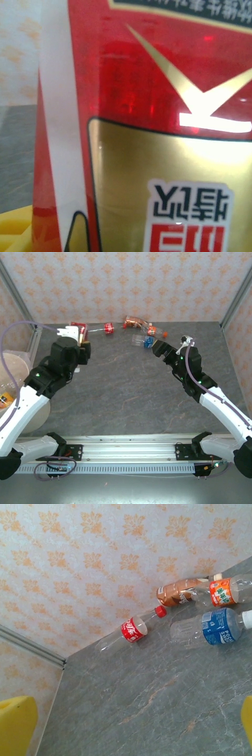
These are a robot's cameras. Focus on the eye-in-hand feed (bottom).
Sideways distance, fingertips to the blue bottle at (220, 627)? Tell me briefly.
About 0.142 metres to the right.

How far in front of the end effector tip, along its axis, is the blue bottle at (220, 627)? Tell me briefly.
0.251 metres or so.

